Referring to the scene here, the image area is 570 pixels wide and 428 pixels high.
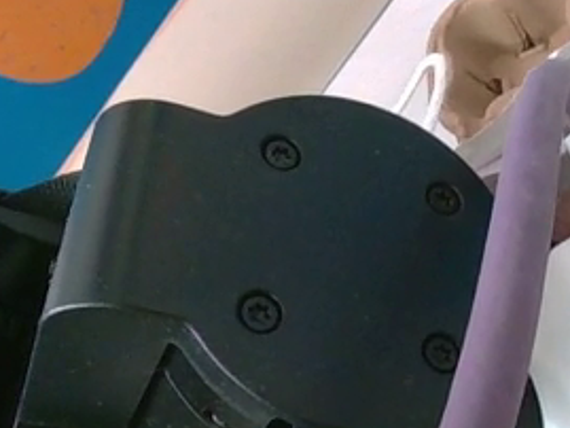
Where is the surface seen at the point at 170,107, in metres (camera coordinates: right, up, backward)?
(-0.016, 0.015, -0.125)

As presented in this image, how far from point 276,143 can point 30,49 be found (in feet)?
2.147

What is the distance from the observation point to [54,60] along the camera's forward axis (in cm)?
74.5

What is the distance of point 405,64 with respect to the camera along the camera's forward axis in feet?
2.284

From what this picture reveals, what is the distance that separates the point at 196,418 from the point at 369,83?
0.617 m

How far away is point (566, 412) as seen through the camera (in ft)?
0.602

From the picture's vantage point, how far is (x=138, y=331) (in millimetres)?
112

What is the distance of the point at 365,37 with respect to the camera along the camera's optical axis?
814mm

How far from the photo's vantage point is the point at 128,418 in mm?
138

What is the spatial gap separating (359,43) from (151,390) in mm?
724

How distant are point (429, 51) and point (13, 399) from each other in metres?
0.385

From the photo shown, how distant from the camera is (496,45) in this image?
1.673 feet

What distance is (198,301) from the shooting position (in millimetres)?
111

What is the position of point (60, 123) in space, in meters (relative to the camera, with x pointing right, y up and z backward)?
(-0.199, 0.079, -0.769)

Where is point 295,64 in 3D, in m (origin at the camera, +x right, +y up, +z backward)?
(0.012, 0.147, -0.843)

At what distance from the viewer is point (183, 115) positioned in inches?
4.89

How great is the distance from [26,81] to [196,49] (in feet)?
0.504
